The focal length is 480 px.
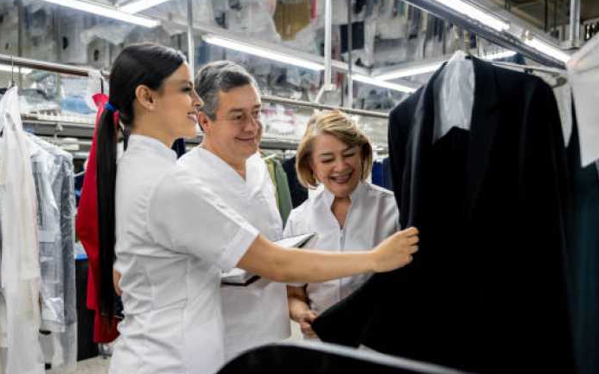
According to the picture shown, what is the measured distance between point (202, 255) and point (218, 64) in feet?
2.07

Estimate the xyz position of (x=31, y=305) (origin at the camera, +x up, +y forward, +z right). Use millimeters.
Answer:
(-536, 2188, -1217)

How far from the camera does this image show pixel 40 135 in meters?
3.21

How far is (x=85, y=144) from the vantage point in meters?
3.70

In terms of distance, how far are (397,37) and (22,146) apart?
4.03m

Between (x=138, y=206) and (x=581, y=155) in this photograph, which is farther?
(x=138, y=206)

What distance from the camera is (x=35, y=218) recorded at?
7.46 feet

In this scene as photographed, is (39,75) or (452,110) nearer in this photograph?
(452,110)

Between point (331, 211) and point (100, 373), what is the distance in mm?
2439

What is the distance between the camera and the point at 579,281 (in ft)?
3.24

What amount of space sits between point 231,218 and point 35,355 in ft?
5.48

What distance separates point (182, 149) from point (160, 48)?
62 centimetres

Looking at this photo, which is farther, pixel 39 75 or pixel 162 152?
pixel 39 75

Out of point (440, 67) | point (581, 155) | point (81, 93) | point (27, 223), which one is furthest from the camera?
point (81, 93)

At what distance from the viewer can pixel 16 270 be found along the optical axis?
2.14m

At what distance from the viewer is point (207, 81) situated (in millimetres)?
1433

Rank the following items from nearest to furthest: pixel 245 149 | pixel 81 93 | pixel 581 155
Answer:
pixel 581 155 < pixel 245 149 < pixel 81 93

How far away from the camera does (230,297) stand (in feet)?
4.57

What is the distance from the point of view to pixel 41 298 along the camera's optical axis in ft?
7.89

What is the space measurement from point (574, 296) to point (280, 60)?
3959mm

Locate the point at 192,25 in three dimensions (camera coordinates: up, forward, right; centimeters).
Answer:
(124, 374, -82)

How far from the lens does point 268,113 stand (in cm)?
472

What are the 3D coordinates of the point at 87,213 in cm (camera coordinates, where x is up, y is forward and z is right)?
(-8, 137, -60)
